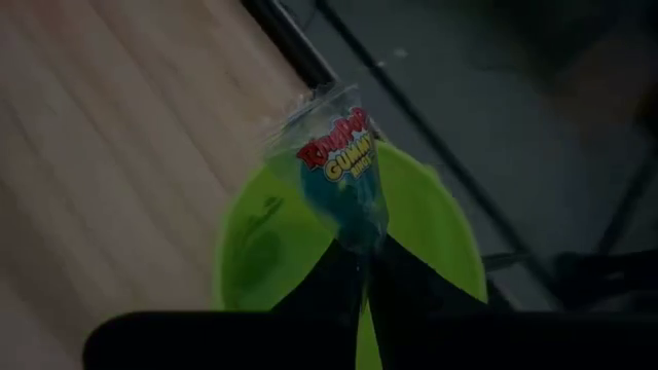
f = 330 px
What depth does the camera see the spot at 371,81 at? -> 160 centimetres.
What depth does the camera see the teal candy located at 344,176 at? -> 8 centimetres.
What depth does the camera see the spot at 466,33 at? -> 205 centimetres.
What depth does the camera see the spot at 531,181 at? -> 173 centimetres.
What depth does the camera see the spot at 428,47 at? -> 186 centimetres.
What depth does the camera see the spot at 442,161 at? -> 156 centimetres.
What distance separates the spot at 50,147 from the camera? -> 24 centimetres.
